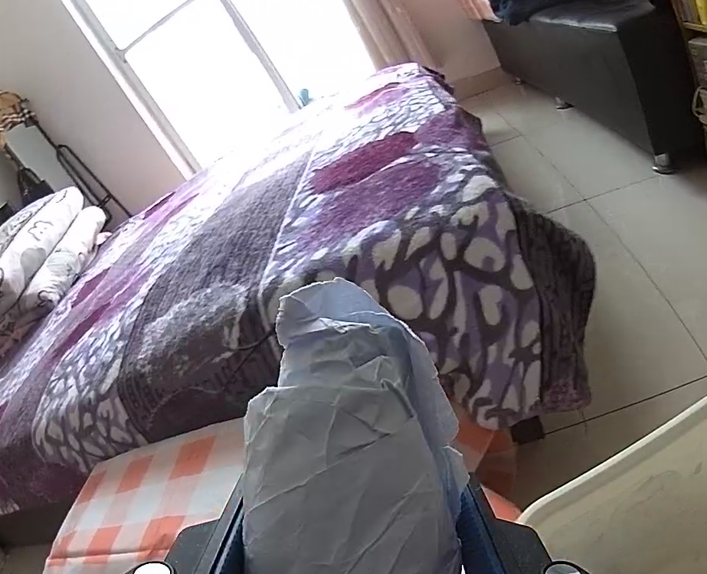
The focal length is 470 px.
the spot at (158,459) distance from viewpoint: 52.7 cm
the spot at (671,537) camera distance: 31.8 cm
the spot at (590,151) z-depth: 119.6 cm
